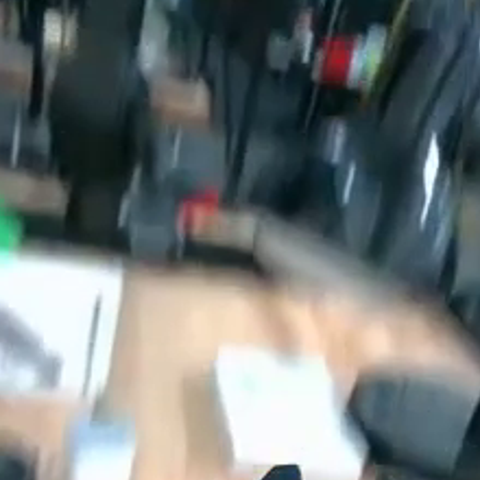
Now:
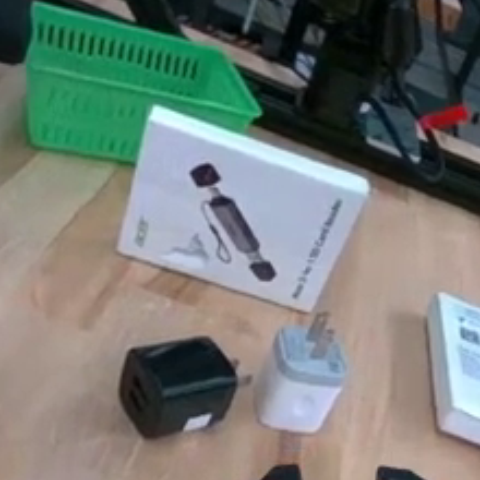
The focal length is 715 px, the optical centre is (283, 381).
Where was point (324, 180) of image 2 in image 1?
[81, 279]
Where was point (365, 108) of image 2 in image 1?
[125, 205]
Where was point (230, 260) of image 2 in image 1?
[17, 367]
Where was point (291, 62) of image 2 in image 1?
[57, 175]
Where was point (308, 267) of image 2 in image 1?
[90, 357]
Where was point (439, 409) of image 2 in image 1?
[233, 448]
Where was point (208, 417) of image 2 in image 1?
out of view
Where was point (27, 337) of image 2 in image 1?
out of view
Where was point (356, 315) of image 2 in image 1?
[148, 388]
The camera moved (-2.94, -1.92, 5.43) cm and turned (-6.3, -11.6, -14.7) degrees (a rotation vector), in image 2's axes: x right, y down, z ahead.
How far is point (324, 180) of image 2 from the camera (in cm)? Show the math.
Same point in image 1: (81, 279)
Lens distortion: small
Without the rotation = (81, 279) rotated by (6.3, 11.6, 14.7) degrees = (268, 173)
Disparity in x = 268 - 324 = -56 px
Pixels from centre = 268 - 283 = -15 px
Depth = (focal length * move right - pixels from centre * move ahead) / disparity = (715 * (-2.94) - (-15) * 5.43) / (-56) = (-2102.1 - (-81.45)) / (-56) = -2020.65 / (-56) = 36.1 cm
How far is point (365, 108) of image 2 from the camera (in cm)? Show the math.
Same point in image 1: (125, 205)
Lens distortion: small
Without the rotation = (125, 205) rotated by (6.3, 11.6, 14.7) degrees = (328, 107)
Disparity in x = 328 - 365 = -37 px
Pixels from centre = 328 - 283 = 45 px
Depth = (focal length * move right - pixels from centre * move ahead) / disparity = (715 * (-2.94) - 45 * 5.43) / (-37) = (-2102.1 - 244.35) / (-37) = -2346.45 / (-37) = 63.4 cm
